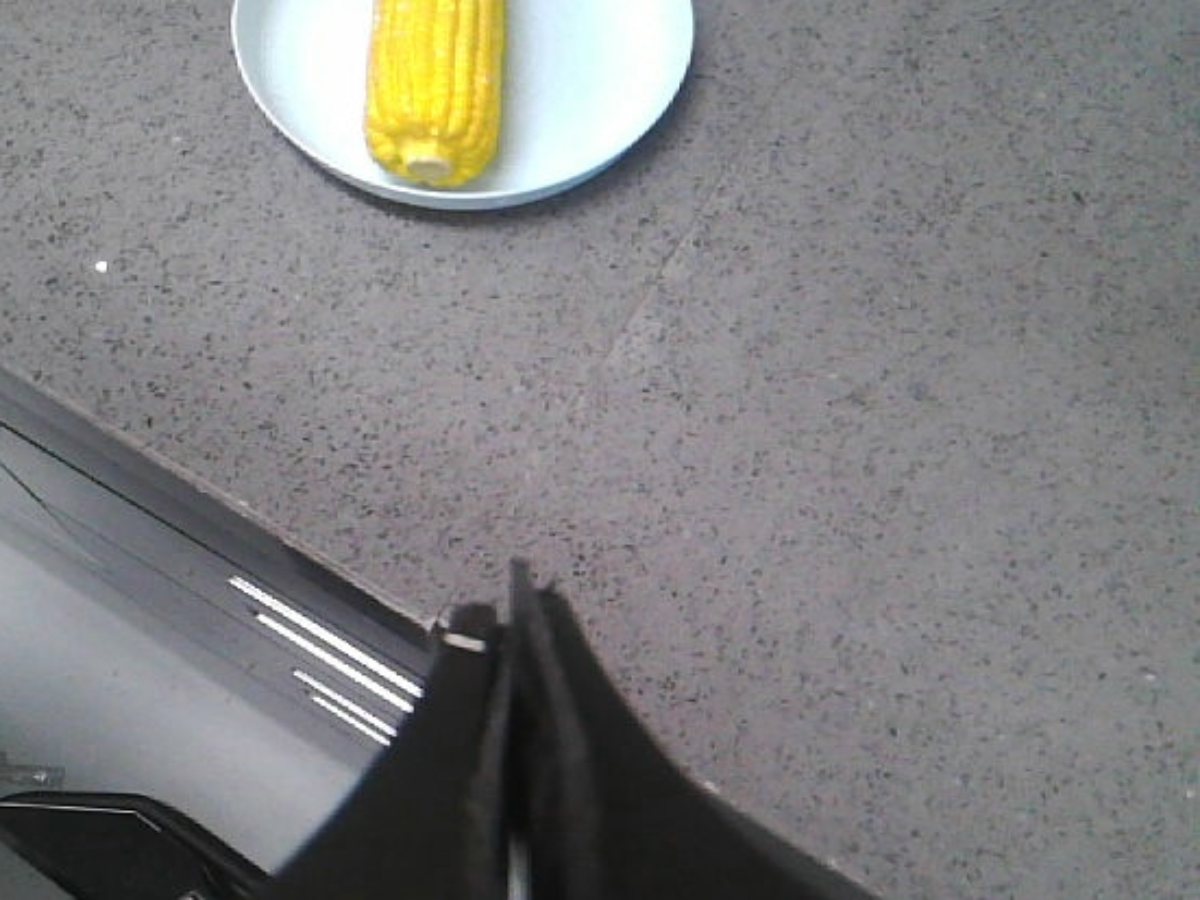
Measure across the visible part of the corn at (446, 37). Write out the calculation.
Physical size: about 4.8 cm
Edges: (374, 33), (504, 41)
Apparent size = sqrt((504 - 374)^2 + (41 - 33)^2) = 130 px
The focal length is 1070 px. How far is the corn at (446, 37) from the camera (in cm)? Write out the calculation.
Distance from the camera = focal length * physical size / apparent size = 1070 * 4.8 / 130 = 39.5 cm
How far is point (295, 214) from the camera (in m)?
0.409
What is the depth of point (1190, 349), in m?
0.391
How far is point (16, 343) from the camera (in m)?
0.381
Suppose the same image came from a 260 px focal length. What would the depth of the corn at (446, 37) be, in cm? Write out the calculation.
Distance from the camera = focal length * physical size / apparent size = 260 * 4.8 / 130 = 9.6 cm
